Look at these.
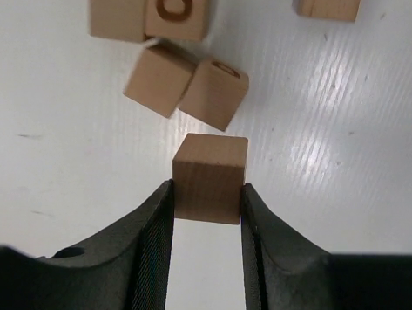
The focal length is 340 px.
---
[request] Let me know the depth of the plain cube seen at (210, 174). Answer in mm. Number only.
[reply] 138
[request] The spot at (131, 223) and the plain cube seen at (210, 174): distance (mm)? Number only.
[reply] 50
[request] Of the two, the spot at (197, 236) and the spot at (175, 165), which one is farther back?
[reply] spot at (175, 165)
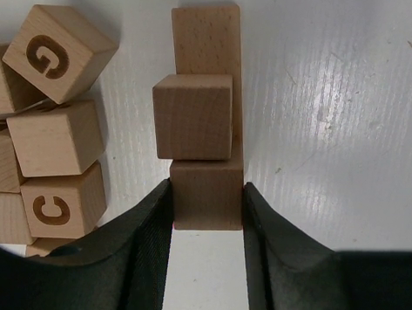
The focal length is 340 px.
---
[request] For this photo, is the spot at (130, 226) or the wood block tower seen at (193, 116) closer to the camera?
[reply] spot at (130, 226)
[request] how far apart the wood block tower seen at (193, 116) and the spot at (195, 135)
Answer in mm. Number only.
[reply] 8
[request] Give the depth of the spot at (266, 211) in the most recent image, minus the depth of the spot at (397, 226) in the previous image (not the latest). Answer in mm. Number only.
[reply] -133
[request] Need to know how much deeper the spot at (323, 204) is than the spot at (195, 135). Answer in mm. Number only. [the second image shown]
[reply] 54
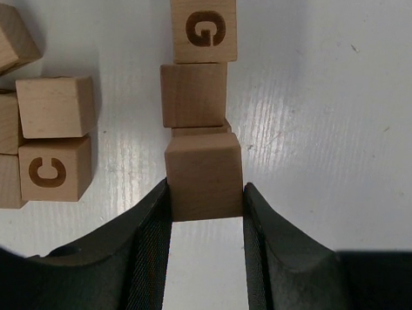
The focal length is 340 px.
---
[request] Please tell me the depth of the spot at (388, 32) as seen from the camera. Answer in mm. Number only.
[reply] 202
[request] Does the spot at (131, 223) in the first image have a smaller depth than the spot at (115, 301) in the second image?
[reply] No
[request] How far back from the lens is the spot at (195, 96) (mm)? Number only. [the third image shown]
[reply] 163
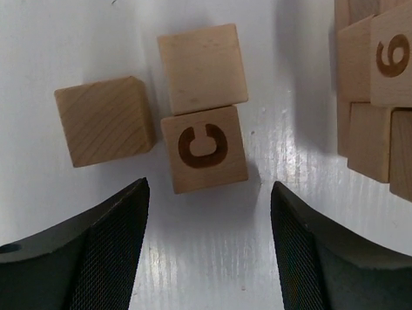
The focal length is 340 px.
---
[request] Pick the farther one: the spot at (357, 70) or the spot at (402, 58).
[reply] spot at (357, 70)
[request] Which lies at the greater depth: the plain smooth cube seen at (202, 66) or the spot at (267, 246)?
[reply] spot at (267, 246)
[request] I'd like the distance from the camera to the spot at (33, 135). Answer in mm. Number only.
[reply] 156
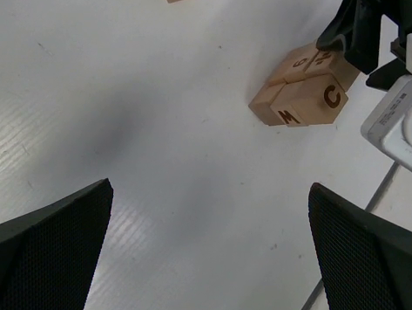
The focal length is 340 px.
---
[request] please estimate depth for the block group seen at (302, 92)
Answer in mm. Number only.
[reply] 283
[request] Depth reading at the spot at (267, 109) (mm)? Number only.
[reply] 330
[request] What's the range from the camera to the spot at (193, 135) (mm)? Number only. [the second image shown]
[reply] 135
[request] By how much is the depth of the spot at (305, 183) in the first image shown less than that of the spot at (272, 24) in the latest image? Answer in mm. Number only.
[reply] 135
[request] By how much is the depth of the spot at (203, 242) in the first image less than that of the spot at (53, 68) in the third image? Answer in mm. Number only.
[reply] 112
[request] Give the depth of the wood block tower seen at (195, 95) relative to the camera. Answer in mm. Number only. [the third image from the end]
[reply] 163
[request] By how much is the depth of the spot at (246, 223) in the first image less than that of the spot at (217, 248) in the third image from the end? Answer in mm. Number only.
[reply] 128
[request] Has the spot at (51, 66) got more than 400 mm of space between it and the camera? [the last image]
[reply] No
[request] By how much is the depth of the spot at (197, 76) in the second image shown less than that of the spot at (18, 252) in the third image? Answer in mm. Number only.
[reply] 81
